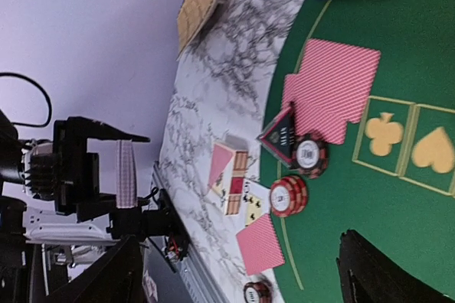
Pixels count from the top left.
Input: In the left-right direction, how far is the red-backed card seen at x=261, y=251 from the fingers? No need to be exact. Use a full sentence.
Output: Measured left/right from the fingertips, the red-backed card seen at x=261, y=251 sits 27 millimetres right.
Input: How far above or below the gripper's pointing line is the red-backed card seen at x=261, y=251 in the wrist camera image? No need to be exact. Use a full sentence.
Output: Looking through the wrist camera, the vertical separation between the gripper's forward line and the red-backed card seen at x=261, y=251 is 184 millimetres down.
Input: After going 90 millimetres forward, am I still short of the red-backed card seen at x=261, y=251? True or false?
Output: True
